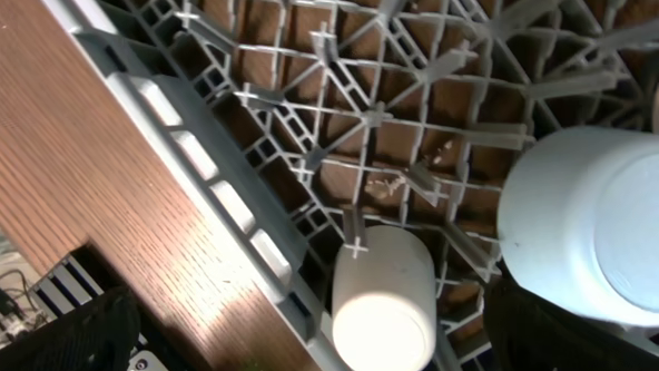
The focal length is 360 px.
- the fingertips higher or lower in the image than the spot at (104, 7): Lower
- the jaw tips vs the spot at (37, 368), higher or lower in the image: Higher
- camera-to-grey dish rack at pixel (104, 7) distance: 0.239 m
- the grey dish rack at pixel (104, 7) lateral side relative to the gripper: Left
